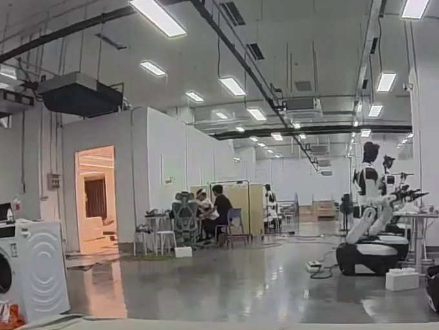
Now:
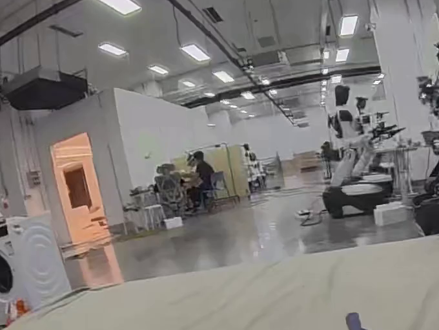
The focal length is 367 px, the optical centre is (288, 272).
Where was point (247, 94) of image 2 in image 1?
[277, 134]
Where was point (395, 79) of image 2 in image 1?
[424, 141]
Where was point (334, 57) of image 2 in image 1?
[366, 111]
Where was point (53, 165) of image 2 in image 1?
[76, 171]
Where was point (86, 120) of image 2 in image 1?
[115, 133]
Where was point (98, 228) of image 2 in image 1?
[108, 242]
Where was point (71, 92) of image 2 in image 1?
[105, 103]
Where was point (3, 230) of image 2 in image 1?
[11, 230]
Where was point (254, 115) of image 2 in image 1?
[279, 156]
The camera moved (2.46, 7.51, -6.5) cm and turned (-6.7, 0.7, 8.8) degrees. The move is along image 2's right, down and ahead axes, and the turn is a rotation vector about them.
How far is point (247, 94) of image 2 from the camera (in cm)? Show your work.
Match in image 1: (277, 134)
Lens distortion: too large to triangulate
Estimated depth ≈ 762.6 cm
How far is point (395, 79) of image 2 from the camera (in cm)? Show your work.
Match in image 1: (424, 141)
Lens distortion: too large to triangulate
Estimated depth ≈ 561.1 cm
